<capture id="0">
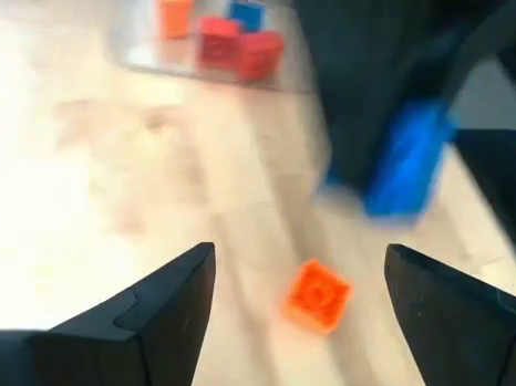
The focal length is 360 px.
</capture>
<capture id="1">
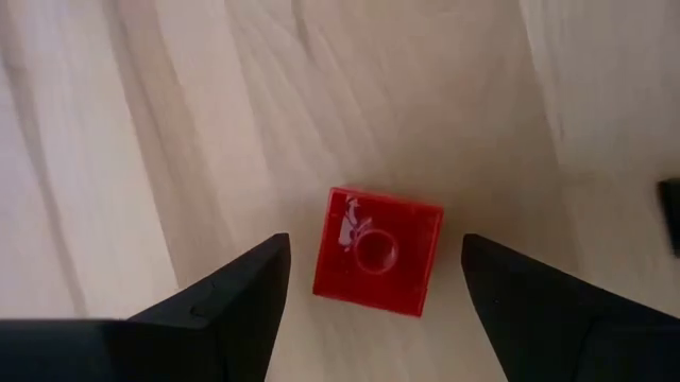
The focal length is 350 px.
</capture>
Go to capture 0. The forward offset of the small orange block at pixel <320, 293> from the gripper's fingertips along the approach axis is 88 millimetres.
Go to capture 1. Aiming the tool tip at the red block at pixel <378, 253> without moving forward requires 0 millimetres right and 6 millimetres up.
